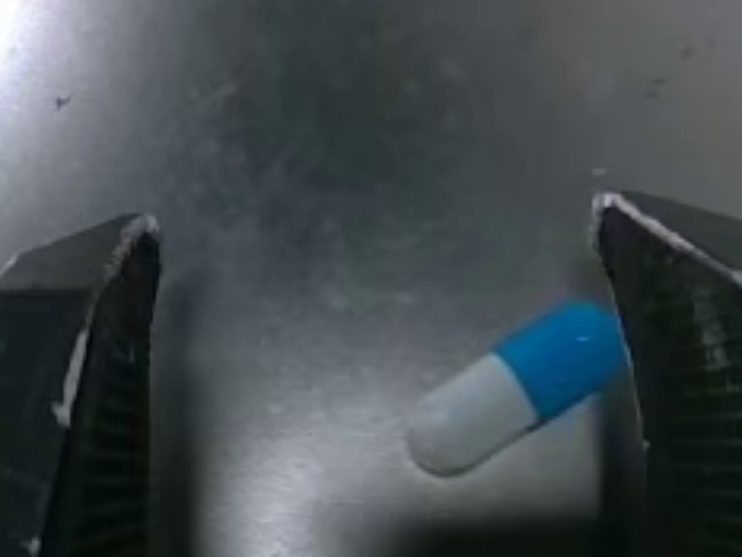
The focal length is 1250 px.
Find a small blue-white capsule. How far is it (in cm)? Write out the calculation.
Pixel: (549, 367)
Edges: (408, 450), (616, 326)
Apparent span = √((616 − 408)² + (450 − 326)²) = 242 px
Real span ≈ 2.1 cm
Distance = focal length × real span ÷ apparent span = 1250 × 2.1 ÷ 242 = 10.8 cm
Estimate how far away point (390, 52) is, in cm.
12.5
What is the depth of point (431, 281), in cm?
11.4
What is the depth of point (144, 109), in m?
0.125
